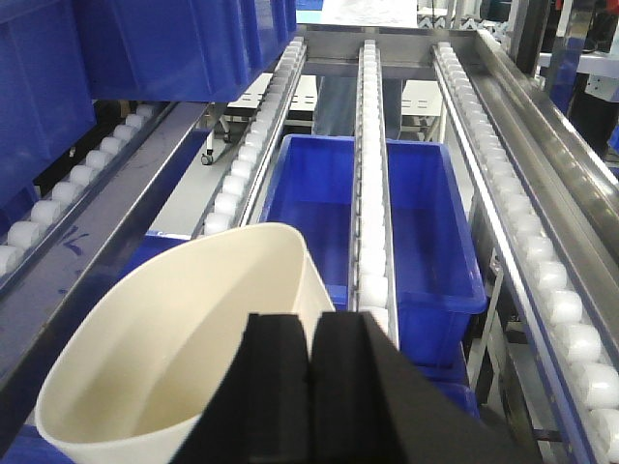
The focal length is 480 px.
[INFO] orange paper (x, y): Not visible.
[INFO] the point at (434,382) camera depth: 73 cm.
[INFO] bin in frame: Yes.
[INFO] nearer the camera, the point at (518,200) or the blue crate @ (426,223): The point at (518,200).
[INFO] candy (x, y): No candy visible.
